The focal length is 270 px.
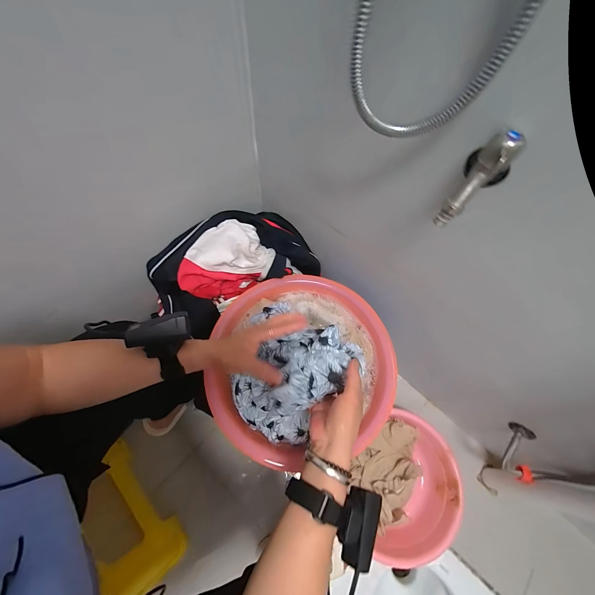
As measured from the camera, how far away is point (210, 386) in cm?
48.7

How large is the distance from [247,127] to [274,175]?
0.109 meters

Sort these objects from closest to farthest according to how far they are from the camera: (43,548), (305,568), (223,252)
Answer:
1. (43,548)
2. (305,568)
3. (223,252)

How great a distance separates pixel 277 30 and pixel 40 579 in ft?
2.107

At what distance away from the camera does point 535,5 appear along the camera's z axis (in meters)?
0.194

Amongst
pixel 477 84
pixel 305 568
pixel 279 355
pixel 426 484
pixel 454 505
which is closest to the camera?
pixel 477 84

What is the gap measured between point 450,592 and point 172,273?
995 mm

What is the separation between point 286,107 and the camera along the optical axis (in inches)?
20.11

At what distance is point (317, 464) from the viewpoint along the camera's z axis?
310mm

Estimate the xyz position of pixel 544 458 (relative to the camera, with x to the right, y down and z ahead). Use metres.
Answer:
(0.516, 0.335, 0.567)

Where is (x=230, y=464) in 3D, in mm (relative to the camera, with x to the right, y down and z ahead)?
(-173, 429, 699)

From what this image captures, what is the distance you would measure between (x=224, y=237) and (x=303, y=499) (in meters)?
0.434

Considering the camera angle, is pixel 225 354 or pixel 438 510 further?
pixel 438 510

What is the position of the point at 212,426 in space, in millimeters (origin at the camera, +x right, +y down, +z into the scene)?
(-227, 342, 721)

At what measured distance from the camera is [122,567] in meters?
0.464

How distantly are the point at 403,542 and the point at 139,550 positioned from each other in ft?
1.804

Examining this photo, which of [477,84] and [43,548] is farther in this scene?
[477,84]

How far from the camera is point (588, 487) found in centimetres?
50.3

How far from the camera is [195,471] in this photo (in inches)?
26.88

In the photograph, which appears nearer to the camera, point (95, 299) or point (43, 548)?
point (43, 548)

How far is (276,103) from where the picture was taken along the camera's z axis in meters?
0.501

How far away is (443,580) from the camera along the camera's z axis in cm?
68.1

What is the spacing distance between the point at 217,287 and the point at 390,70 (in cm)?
42.9
